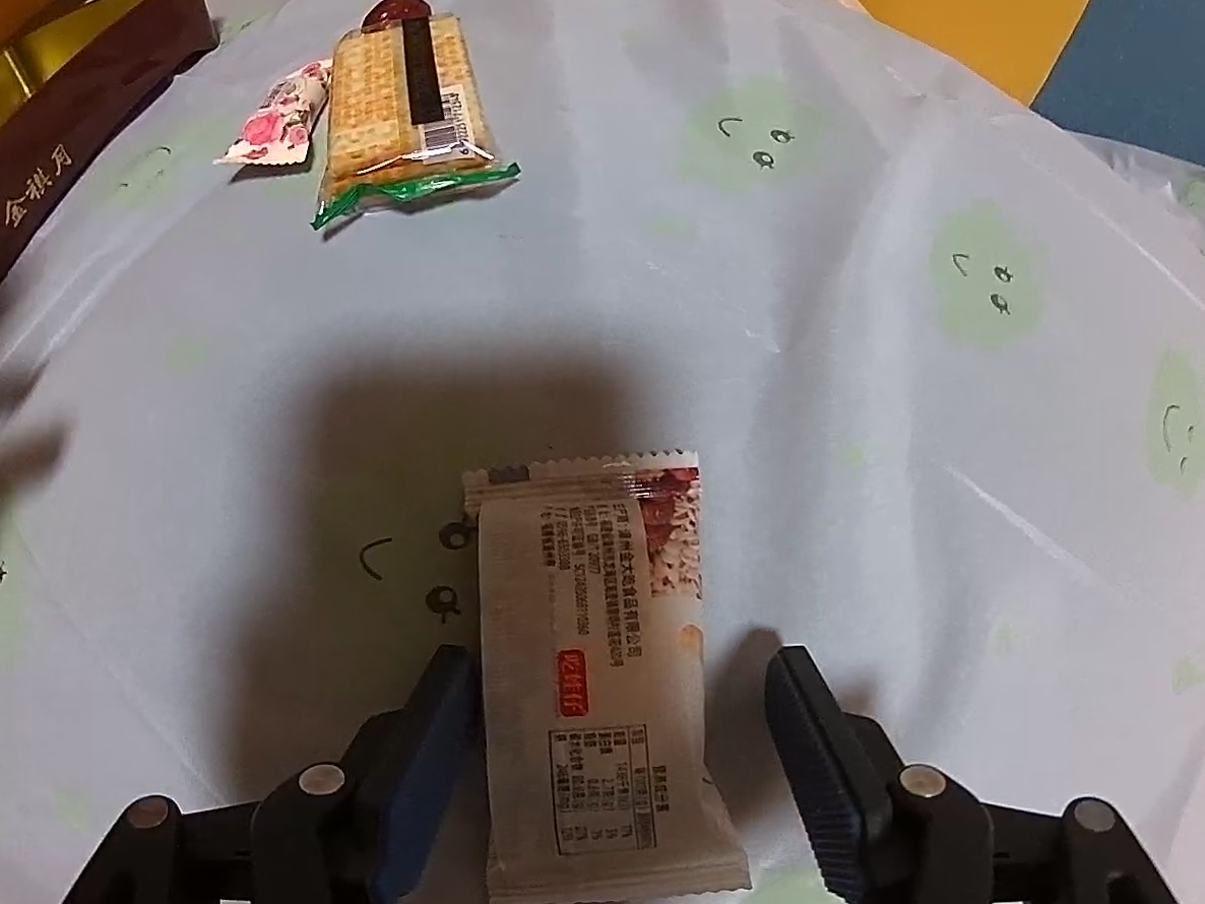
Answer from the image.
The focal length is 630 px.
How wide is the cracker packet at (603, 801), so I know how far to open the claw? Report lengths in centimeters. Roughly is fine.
4 cm
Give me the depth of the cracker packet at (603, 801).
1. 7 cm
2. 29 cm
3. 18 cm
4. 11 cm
4. 11 cm
